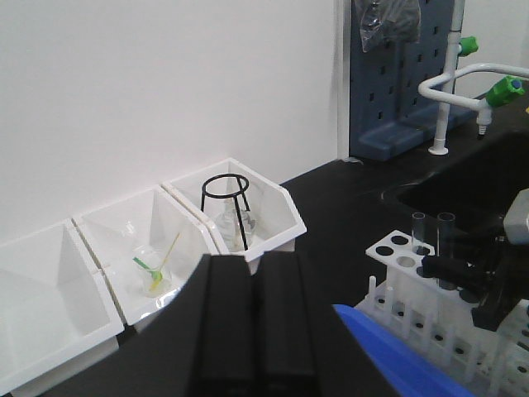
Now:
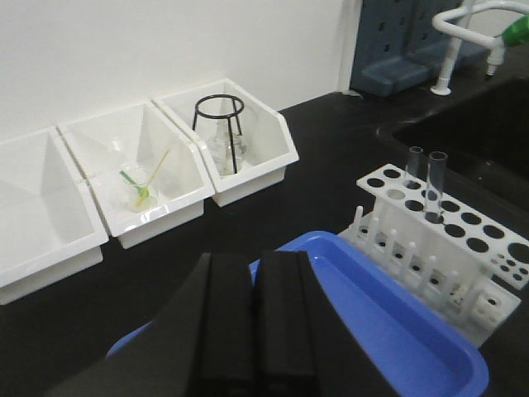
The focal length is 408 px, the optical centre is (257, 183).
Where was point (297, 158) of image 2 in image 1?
[304, 230]
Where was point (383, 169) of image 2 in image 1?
[391, 236]
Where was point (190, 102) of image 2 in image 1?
[197, 183]
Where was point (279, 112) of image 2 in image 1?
[283, 185]
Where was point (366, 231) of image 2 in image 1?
[383, 300]
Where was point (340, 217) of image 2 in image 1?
[356, 287]
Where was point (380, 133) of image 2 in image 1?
[385, 197]
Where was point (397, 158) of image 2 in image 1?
[403, 223]
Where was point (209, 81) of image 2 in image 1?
[215, 161]
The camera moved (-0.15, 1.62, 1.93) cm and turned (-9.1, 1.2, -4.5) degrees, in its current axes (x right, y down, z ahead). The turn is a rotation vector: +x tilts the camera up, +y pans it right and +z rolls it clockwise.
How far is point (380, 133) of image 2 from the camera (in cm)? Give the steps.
In image 1: (385, 197)
Lens distortion: small
Corrected for the turn = (385, 197) rotated by (9.1, -1.2, 4.5) degrees = (377, 142)
Parallax in y = 142 - 133 = 9 px, too small to triangulate
Estimated depth ≈ 83.5 cm
